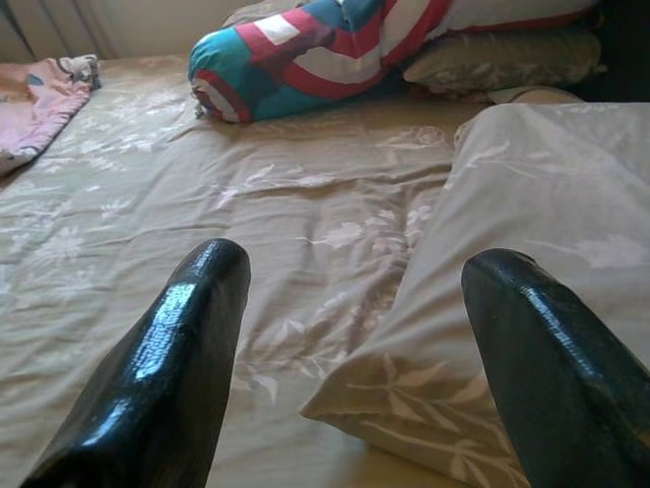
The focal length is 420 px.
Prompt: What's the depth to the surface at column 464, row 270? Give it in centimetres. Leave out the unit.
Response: 10.8

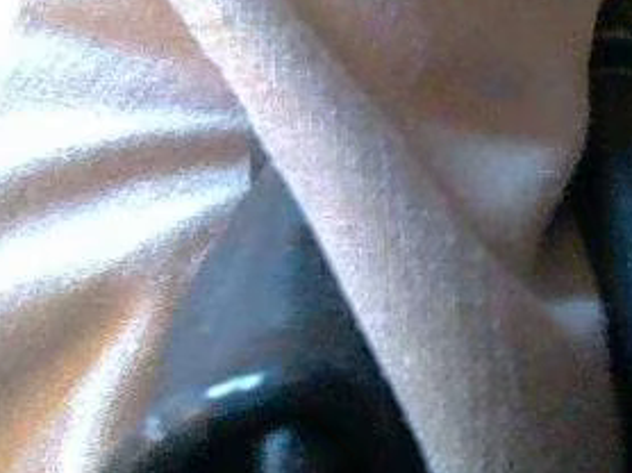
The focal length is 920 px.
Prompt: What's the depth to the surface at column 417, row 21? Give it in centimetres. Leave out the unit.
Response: 6.0

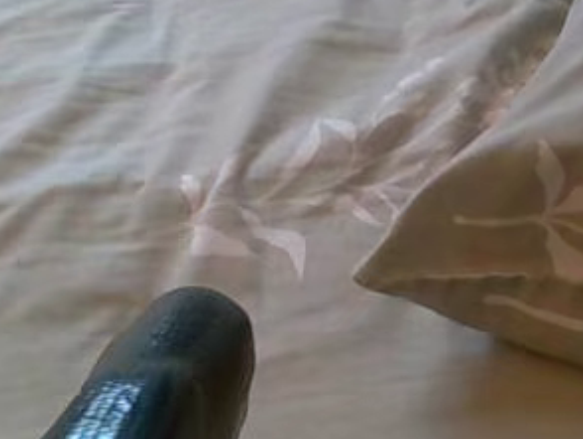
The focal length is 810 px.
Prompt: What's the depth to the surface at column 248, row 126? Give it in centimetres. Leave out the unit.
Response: 45.6

